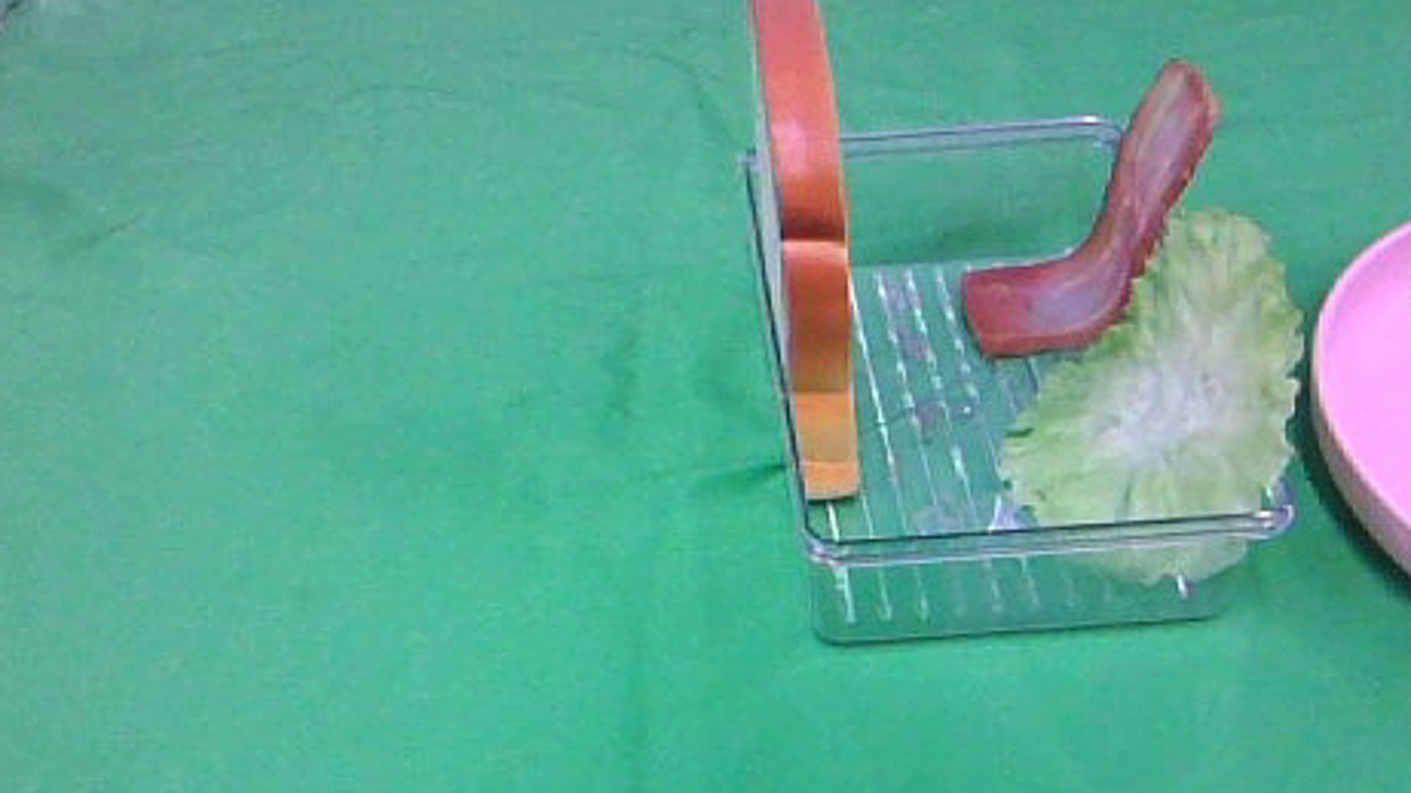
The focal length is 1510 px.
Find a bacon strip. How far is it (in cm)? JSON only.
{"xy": [1057, 304], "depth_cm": 53.2}
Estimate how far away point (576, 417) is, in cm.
51.0
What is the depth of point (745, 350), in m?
0.530
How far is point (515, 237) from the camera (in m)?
0.576
